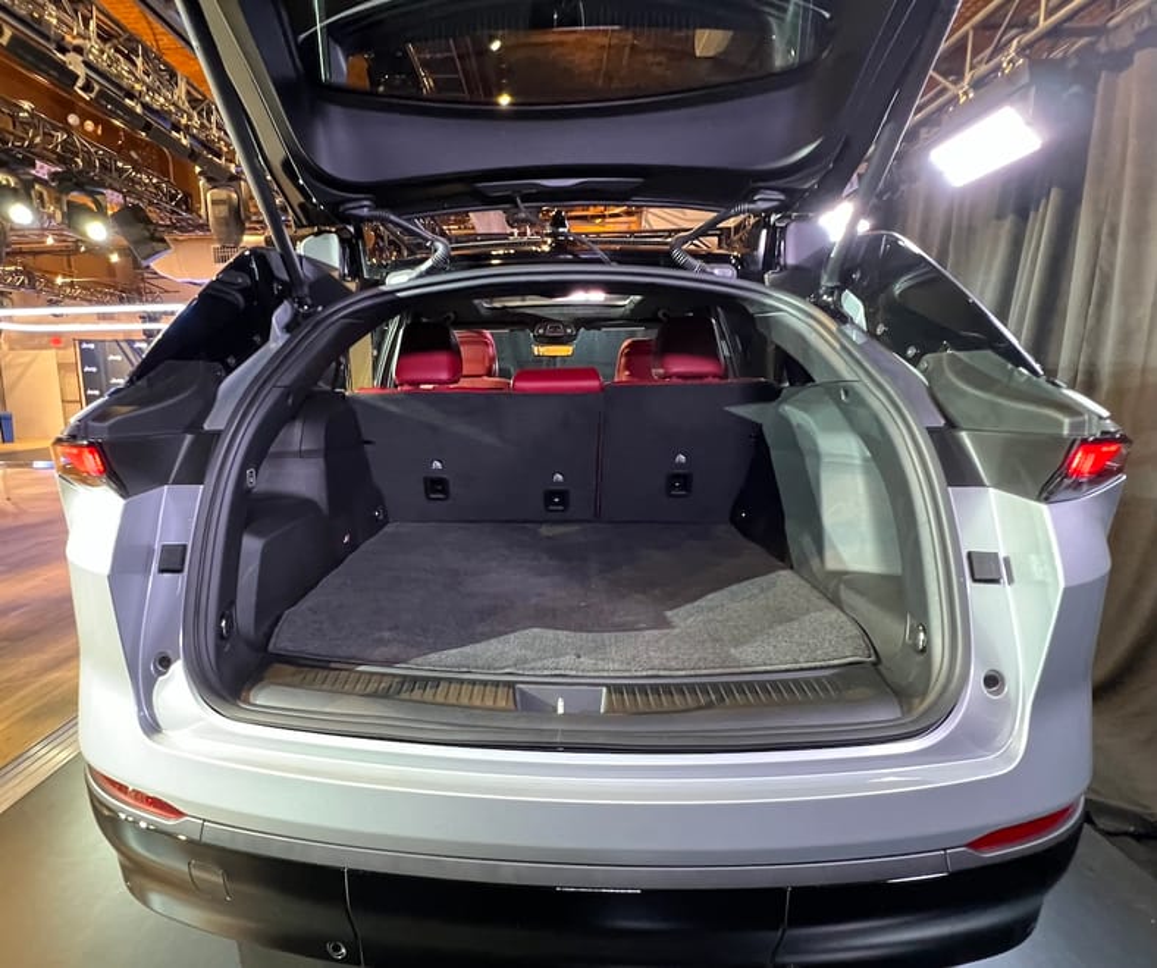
Operator: Depth reading at the red taillight lens near column 1022, row 832?
[A] 2.3 feet [B] 0.7 feet [C] 4.1 feet [D] 1.3 feet
Robot: C
Operator: Out of the spot at column 348, row 77 and the stage light fixture near column 1009, row 121, which one is the farther away?
[A] the spot at column 348, row 77 [B] the stage light fixture near column 1009, row 121
Robot: B
Operator: Depth reading at the chrome trim strip near column 577, row 876?
[A] 5.9 feet [B] 8.9 feet [C] 3.9 feet
Robot: C
Operator: I need to know: is the spot at column 1044, row 738 over 3 feet from the camera?
[A] No [B] Yes
Robot: B
Operator: Estimate depth: the spot at column 733, row 815.
[A] 1.8 feet [B] 3.9 feet
Robot: B
Operator: Distance between the stage light fixture near column 1009, row 121 and the red taillight lens near column 1022, row 832 please
[A] 34.3 feet [B] 17.8 feet [C] 9.3 feet [D] 4.8 feet
Robot: C
